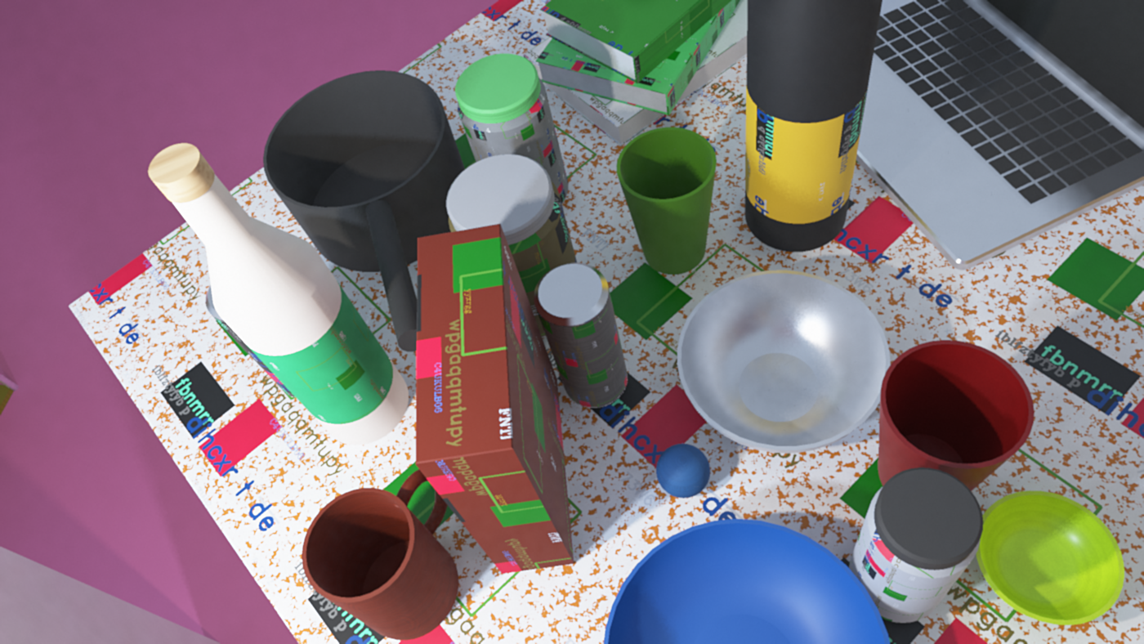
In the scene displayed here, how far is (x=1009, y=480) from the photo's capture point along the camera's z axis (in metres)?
0.616

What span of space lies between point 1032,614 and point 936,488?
13.1 cm

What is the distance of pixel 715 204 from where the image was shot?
0.791 metres

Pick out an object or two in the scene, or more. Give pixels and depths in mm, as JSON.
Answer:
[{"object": "bottle", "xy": [287, 306], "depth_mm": 559}]

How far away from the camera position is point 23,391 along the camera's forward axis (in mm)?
1745

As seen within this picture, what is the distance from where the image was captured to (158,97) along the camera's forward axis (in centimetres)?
218.2

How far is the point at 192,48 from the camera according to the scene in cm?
226.8

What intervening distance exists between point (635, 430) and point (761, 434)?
9.8 centimetres

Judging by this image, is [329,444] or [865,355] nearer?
[865,355]

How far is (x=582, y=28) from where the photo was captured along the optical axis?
820mm

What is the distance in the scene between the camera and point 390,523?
0.627 metres

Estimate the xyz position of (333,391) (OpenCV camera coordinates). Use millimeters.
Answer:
(-177, 52, 642)

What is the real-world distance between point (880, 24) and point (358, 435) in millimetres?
638

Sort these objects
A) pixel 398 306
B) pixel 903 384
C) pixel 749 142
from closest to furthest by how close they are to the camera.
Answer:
1. pixel 903 384
2. pixel 398 306
3. pixel 749 142

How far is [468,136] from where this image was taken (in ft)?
2.416

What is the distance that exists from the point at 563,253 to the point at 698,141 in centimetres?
14.1

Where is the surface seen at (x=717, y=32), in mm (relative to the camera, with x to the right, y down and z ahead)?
(146, -290, 865)

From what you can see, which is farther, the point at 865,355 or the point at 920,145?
the point at 920,145
